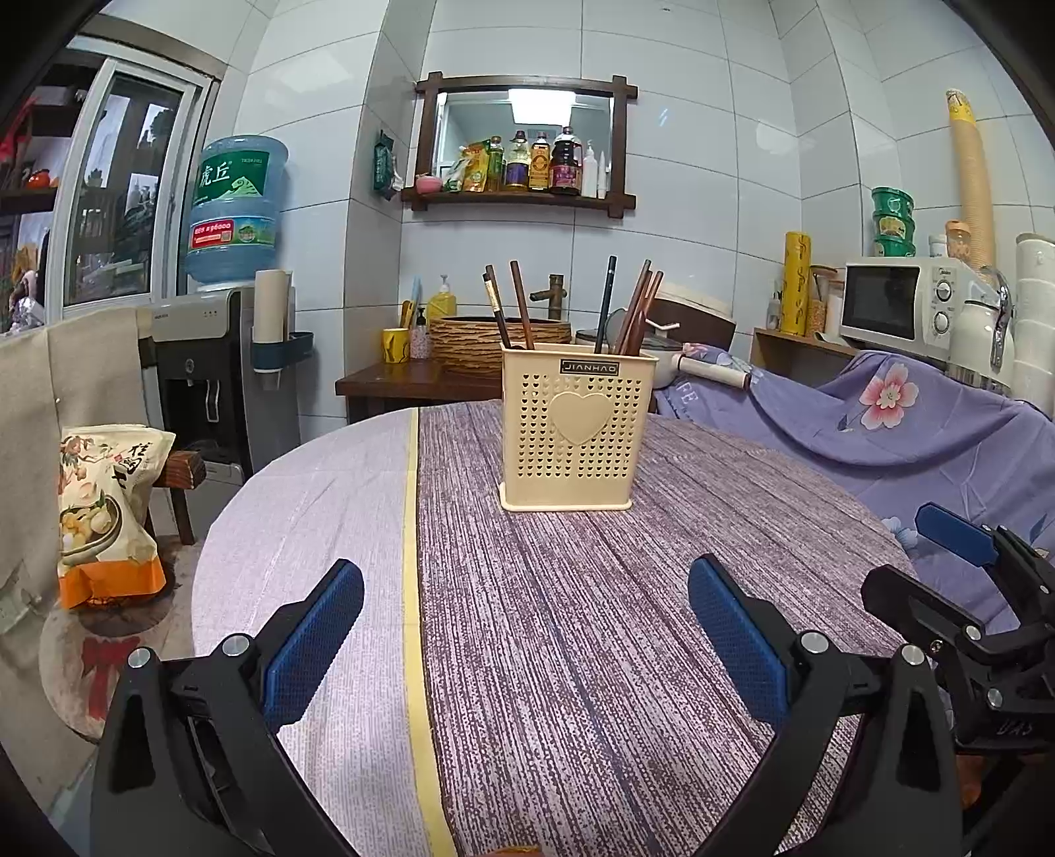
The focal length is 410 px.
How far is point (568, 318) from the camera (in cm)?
130.7
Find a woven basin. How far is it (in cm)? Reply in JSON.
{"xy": [467, 343], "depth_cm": 93.5}
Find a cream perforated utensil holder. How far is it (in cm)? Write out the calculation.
Pixel: (573, 406)
Edges: (503, 426), (643, 429)
Size in pixels = sqrt((643 - 503)^2 + (429 - 426)^2) = 140 px
Actual size: about 13.2 cm
Distance = focal length * actual size / size in pixels = 410 * 13.2 / 140 = 38.7 cm
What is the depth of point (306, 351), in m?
0.888
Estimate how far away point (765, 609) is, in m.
0.076
